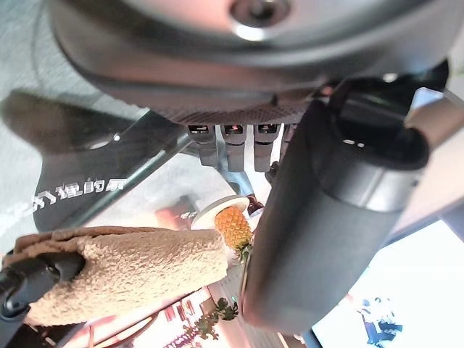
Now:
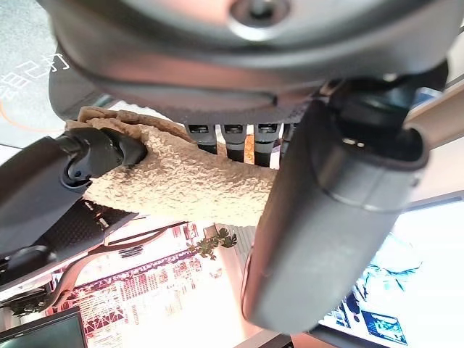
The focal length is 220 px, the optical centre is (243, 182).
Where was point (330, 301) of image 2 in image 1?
on the gripper
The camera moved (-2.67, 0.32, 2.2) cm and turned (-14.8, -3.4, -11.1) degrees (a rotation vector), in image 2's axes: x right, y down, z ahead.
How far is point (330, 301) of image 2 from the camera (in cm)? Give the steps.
In image 1: it moves with the camera, so can't triangulate
Depth: about 7.3 cm
